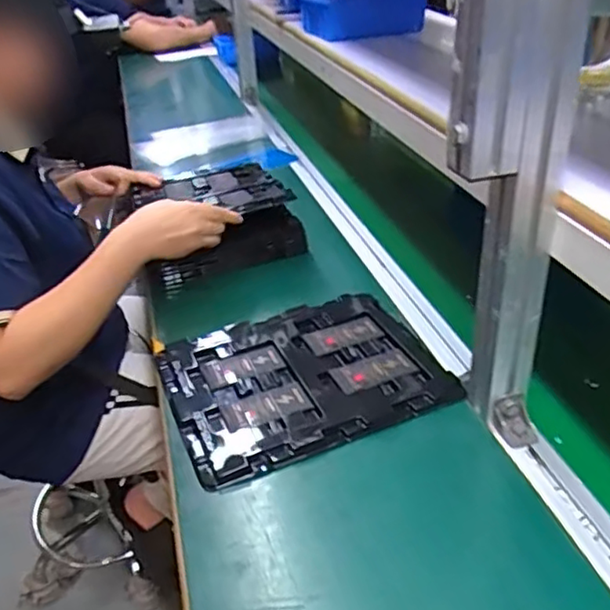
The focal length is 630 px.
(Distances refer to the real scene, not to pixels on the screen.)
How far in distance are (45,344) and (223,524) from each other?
1.178ft

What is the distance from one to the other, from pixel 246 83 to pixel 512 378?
1.259 meters

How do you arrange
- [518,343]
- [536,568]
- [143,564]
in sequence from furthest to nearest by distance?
1. [143,564]
2. [518,343]
3. [536,568]

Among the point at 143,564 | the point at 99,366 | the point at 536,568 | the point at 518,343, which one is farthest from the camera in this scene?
the point at 143,564

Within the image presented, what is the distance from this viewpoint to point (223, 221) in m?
0.824

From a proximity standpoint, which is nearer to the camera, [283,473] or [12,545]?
[283,473]

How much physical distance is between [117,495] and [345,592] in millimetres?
850

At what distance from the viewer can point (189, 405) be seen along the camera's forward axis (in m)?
0.637

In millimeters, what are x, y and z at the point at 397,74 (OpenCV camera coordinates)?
(153, -383, 1044)

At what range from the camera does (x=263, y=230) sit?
88.3cm

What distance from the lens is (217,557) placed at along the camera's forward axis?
50.1 cm

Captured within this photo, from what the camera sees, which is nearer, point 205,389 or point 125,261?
point 205,389

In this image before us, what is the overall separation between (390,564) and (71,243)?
0.608 meters

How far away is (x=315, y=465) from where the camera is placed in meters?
0.575

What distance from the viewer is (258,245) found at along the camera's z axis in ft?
2.908

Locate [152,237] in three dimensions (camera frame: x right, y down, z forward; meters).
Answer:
(-0.191, -0.084, 0.784)

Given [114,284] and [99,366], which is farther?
[99,366]

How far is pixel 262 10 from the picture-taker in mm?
1429

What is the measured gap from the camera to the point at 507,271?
20.43 inches

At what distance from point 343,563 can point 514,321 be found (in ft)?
0.811

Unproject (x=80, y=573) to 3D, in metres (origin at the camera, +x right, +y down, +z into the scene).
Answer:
(-0.444, 0.531, 1.240)

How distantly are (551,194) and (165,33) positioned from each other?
77.26 inches

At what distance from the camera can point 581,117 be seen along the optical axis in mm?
687
